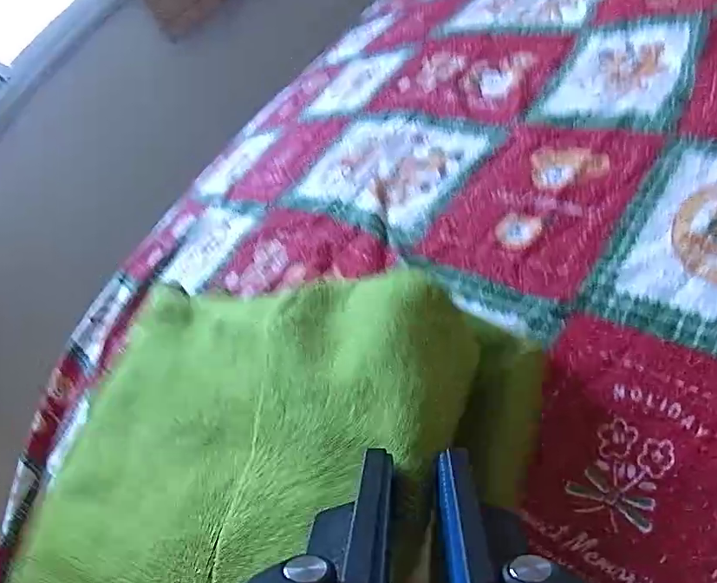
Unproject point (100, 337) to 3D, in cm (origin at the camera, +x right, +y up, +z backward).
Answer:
(-22.7, -3.7, -42.7)

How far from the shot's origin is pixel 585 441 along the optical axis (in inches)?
5.50

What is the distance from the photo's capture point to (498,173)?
24.5 cm

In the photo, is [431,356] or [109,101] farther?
[109,101]

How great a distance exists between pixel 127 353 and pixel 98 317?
20.8 cm

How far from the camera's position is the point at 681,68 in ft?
0.680

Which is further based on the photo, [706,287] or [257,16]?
[257,16]

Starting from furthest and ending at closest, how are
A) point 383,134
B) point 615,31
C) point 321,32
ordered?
point 321,32 > point 383,134 > point 615,31

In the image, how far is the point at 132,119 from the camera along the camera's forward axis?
1204mm

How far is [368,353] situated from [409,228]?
0.337 feet

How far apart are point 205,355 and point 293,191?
0.158 metres

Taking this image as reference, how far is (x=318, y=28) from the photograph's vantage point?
4.484 feet

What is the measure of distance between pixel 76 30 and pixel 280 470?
136.1cm

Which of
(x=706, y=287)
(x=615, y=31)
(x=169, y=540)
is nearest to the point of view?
(x=706, y=287)

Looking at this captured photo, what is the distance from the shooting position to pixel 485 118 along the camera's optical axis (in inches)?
11.21

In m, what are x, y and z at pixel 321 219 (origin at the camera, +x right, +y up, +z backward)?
(-0.022, 0.042, -0.313)

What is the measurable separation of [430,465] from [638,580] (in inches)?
2.49

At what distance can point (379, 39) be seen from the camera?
18.83 inches

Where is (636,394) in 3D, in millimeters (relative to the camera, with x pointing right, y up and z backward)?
(80, -29, -138)

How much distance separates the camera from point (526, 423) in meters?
0.149

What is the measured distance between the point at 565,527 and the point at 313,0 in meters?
1.506

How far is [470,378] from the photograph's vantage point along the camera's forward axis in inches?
6.32

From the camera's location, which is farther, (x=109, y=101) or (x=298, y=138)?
(x=109, y=101)
